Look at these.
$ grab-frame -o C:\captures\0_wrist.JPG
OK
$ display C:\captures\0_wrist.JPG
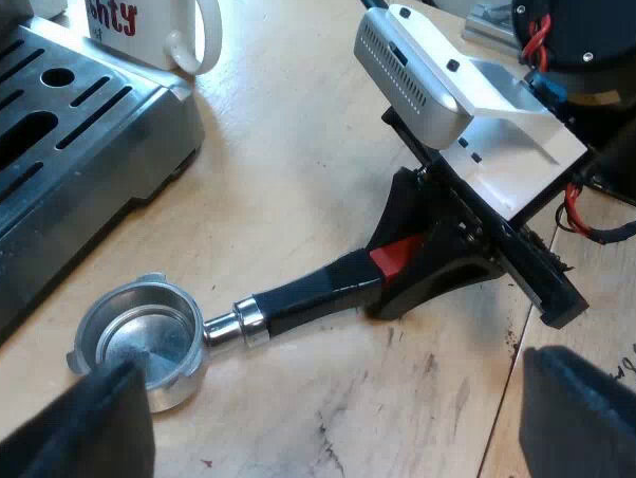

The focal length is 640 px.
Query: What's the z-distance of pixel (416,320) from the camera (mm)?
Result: 382
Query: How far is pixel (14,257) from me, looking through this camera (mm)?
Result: 309
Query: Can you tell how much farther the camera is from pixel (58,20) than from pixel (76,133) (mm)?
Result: 163
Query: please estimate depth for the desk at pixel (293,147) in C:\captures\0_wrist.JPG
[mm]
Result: 467
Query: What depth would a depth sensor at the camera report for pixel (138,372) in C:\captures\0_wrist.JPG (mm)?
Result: 112
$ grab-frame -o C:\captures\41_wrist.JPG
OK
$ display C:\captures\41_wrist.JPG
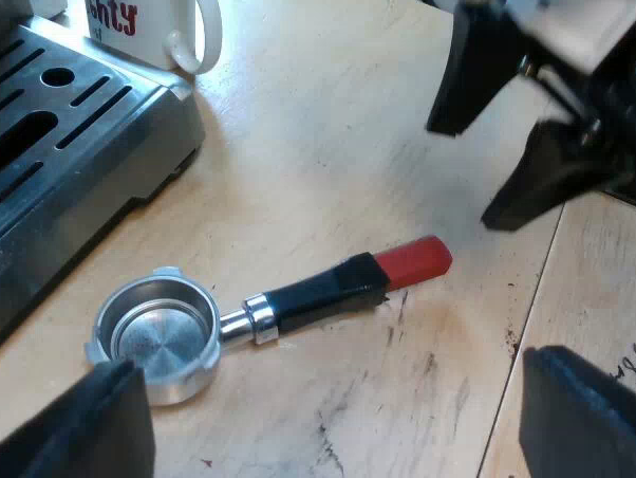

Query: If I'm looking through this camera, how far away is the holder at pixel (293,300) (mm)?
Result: 347
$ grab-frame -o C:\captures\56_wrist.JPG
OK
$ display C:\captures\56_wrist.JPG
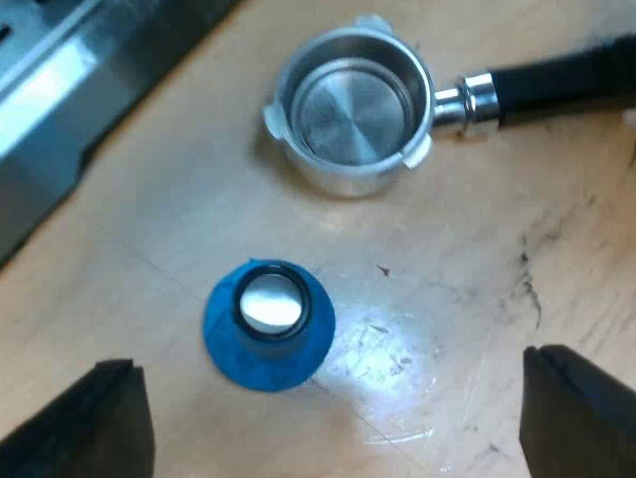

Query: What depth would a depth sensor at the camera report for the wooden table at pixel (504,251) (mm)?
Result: 269
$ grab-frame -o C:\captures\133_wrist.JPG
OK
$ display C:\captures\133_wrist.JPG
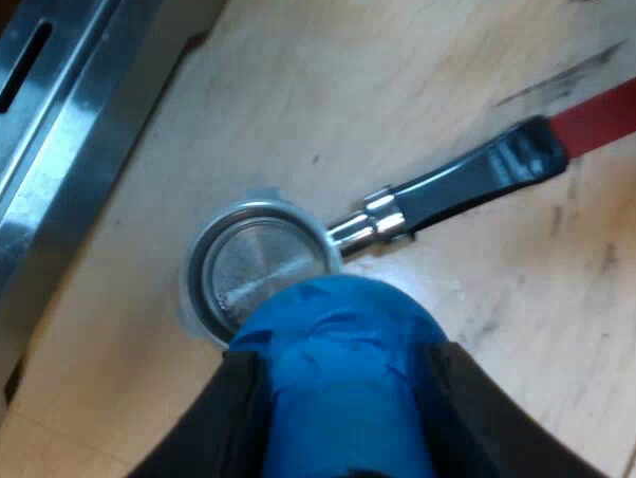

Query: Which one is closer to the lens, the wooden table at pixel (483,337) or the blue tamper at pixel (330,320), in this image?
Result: blue tamper
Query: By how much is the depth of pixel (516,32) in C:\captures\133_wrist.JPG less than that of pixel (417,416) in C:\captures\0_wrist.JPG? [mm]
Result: 51
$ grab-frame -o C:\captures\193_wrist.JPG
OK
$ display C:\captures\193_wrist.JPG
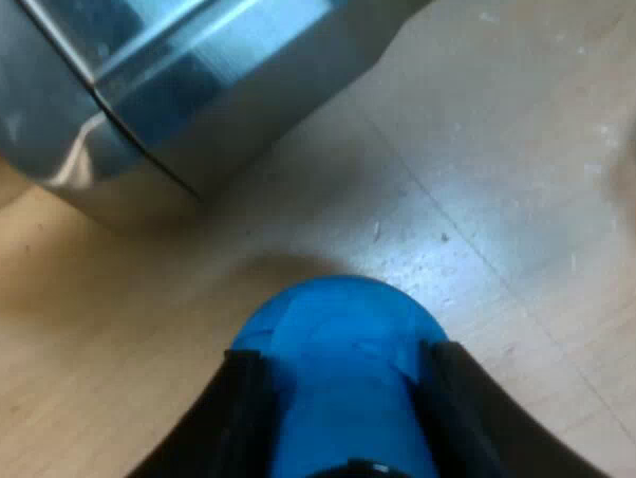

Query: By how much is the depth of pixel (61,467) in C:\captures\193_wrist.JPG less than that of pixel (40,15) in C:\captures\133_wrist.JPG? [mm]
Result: 47
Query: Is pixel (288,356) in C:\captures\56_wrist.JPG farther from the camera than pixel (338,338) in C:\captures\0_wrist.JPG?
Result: No.
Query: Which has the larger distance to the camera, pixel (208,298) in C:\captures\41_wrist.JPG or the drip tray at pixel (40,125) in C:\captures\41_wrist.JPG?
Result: drip tray at pixel (40,125) in C:\captures\41_wrist.JPG
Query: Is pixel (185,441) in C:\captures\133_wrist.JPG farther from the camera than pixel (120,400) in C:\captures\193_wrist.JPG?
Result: No.
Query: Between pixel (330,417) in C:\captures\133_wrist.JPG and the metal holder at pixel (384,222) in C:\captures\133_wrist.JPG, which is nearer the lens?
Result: pixel (330,417) in C:\captures\133_wrist.JPG
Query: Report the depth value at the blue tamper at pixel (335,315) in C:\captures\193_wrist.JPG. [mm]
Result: 122
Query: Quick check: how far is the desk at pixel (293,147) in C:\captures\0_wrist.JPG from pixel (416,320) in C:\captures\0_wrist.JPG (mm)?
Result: 163
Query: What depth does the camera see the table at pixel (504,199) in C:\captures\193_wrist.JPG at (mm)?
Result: 181
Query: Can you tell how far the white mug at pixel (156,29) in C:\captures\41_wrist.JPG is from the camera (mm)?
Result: 467
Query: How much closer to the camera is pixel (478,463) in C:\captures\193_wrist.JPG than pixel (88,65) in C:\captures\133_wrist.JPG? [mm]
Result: 143
